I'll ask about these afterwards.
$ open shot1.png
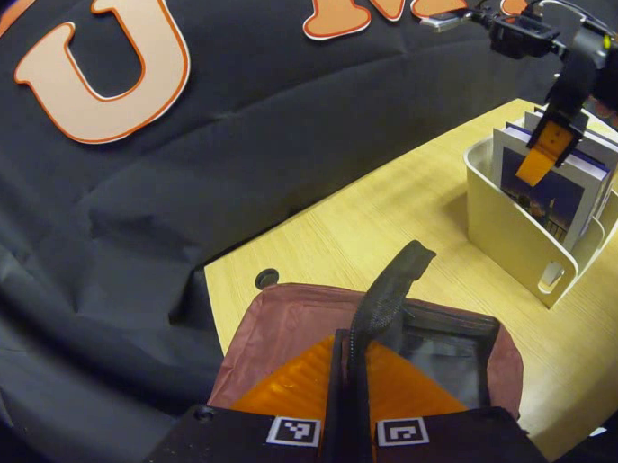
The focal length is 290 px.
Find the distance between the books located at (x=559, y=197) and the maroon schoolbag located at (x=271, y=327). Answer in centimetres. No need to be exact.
About 43 cm, straight-line.
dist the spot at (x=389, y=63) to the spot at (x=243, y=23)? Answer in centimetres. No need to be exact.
Best guess: 28 cm.
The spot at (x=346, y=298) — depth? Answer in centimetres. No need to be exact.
Roughly 39 cm from the viewpoint.
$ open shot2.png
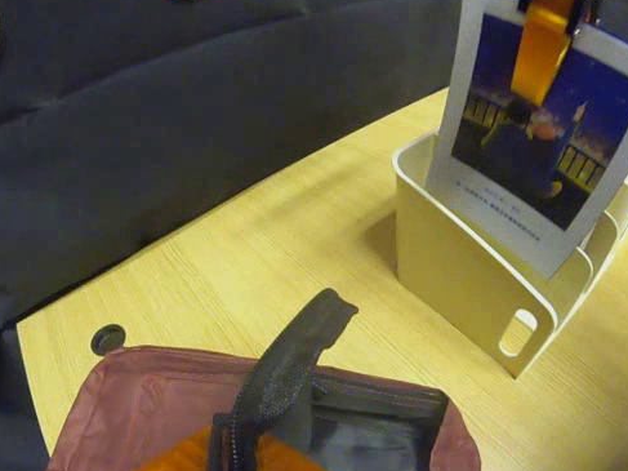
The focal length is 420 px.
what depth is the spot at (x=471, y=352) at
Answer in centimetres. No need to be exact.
45 cm from the camera.
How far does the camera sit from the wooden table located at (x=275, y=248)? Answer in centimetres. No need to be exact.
About 60 cm from the camera.
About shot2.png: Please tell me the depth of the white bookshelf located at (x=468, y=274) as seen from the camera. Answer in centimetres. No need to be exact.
About 40 cm.
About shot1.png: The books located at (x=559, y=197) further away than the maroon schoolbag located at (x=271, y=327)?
No.
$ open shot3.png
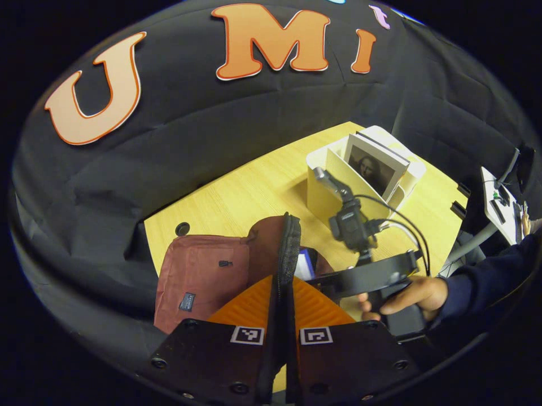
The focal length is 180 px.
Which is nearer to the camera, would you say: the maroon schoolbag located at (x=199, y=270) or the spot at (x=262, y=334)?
The closer one is the spot at (x=262, y=334).
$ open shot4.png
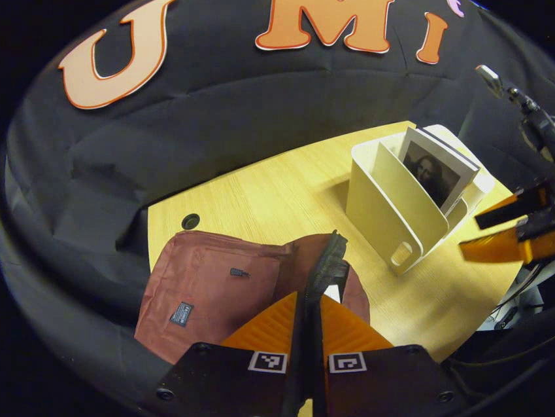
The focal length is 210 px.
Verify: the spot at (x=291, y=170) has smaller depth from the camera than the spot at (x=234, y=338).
No.
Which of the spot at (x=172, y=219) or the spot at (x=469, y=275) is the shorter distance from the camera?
The spot at (x=469, y=275) is closer to the camera.
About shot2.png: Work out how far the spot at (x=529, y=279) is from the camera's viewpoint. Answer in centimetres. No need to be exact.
About 45 cm.
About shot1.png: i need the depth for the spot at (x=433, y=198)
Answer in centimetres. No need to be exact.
Looks like 57 cm.
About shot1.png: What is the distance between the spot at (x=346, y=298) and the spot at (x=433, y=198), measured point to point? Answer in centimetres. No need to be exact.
Best guess: 33 cm.
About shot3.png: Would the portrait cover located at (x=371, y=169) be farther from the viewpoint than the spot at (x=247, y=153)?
No.
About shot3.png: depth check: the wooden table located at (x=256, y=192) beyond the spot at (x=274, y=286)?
Yes.
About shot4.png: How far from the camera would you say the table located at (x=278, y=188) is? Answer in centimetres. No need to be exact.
Approximately 57 cm.
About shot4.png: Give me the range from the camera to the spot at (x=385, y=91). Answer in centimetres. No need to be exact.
Roughly 53 cm from the viewpoint.
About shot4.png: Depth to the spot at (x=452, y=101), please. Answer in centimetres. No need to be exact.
About 55 cm from the camera.
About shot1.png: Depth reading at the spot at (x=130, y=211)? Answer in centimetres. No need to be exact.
Around 48 cm.
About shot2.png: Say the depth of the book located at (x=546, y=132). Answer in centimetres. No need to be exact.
I'd say 28 cm.
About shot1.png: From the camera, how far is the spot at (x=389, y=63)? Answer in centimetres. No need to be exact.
Approximately 44 cm.
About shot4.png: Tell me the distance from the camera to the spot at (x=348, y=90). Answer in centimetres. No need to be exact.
Approximately 49 cm.
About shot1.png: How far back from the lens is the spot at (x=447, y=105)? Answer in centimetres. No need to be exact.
Roughly 59 cm from the viewpoint.
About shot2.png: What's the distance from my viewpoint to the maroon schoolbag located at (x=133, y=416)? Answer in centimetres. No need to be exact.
Maybe 32 cm.
